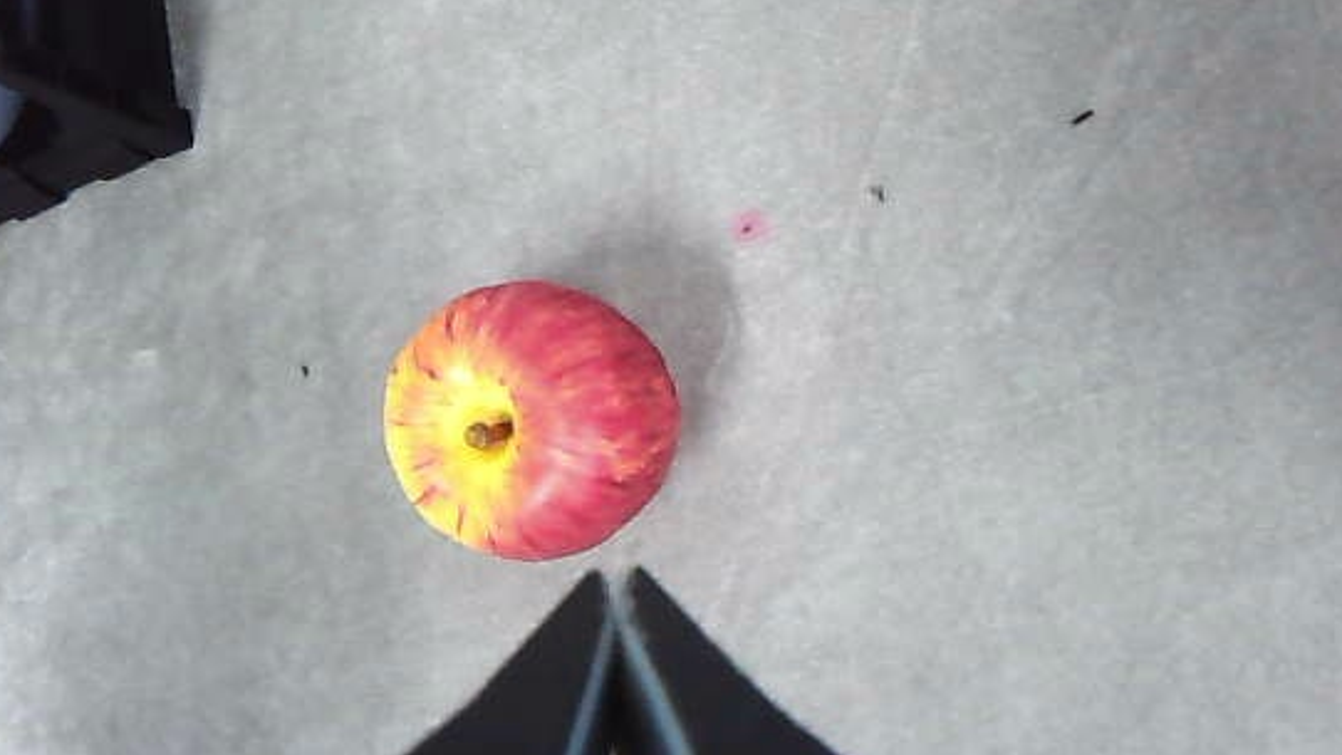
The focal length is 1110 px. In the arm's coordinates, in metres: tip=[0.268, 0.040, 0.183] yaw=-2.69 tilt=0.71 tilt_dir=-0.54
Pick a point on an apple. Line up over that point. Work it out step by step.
Apple: at (533, 419)
Going straight down, the gripper lands at: (900, 610)
Offset right in the picture ≈ -0.073 m
Offset up in the picture ≈ 0.043 m
Picture right, in the arm's axes = (cos(yaw), sin(yaw)) = (cos(-2.69), sin(-2.69)) = (-0.900, -0.436)
Picture up, in the arm's axes = (-sin(yaw), cos(yaw)) = (0.436, -0.900)
Move = offset right · picture right + offset up · picture up = -0.073 · (-0.900, -0.436) + 0.043 · (0.436, -0.900) = (0.084, -0.007) m
Goal = tip + move = (0.268, 0.040) + (0.084, -0.007) = (0.352, 0.033) m
Distance to move = √(0.084² + (-0.007)²) = 0.084 m
Lined up before moving (within 0.02 m)? 0.084 ≥ 0.02, so no
